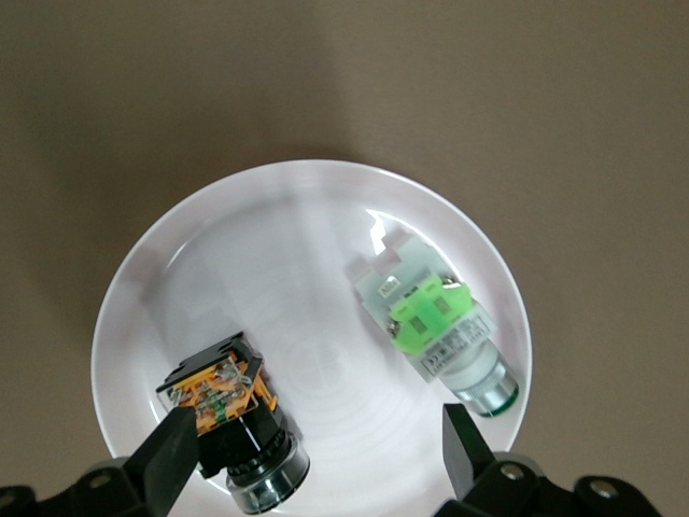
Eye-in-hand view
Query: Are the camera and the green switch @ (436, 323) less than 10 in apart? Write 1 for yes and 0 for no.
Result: 1
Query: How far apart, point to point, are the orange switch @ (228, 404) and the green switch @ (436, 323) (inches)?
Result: 3.4 in.
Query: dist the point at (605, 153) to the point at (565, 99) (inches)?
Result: 1.2 in.
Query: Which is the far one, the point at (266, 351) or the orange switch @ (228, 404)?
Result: The point at (266, 351).
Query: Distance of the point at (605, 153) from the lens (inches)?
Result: 7.3 in.
